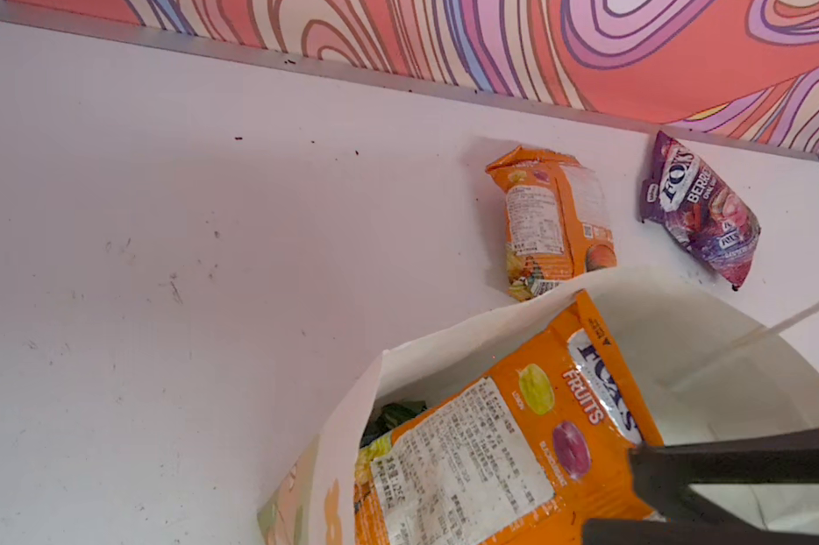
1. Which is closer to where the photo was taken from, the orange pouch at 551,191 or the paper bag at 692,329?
The paper bag.
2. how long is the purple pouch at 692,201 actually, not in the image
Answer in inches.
About 5.4 inches.
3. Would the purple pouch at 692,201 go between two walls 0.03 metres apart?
No.
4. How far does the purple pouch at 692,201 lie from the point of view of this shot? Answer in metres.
About 0.627 metres.
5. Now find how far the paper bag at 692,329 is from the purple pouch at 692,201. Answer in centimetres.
About 42.6 centimetres.
